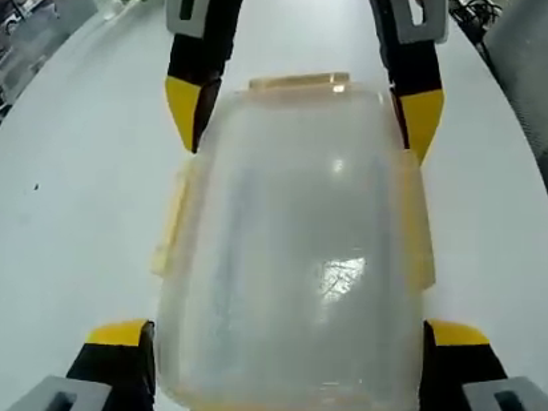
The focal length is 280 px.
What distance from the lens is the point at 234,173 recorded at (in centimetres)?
18.7

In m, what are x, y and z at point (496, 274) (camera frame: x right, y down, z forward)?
(0.148, 0.049, 0.142)

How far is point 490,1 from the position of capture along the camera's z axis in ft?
1.157

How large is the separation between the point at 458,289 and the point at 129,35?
0.737 meters

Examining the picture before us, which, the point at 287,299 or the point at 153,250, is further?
the point at 153,250

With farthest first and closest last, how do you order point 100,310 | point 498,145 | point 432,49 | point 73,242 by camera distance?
point 73,242 > point 100,310 > point 498,145 > point 432,49

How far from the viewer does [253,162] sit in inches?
7.38

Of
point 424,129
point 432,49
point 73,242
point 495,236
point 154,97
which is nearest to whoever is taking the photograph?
point 432,49

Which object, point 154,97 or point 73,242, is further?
point 154,97

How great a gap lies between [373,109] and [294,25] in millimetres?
230

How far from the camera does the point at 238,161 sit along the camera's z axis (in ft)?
0.622

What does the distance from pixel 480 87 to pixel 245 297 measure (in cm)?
29.0

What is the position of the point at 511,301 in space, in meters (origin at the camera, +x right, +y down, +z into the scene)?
(0.156, 0.068, 0.130)

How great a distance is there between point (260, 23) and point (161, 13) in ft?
1.151

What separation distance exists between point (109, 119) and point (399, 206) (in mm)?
378

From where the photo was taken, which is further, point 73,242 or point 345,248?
point 73,242

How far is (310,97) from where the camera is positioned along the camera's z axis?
0.648 feet

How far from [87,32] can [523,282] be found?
51.24 inches

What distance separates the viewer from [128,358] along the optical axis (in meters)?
0.077

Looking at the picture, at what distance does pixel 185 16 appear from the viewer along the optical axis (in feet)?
0.359

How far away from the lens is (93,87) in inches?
16.54

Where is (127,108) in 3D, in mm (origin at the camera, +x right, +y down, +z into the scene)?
(-206, -130, 335)

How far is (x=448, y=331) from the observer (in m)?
0.089
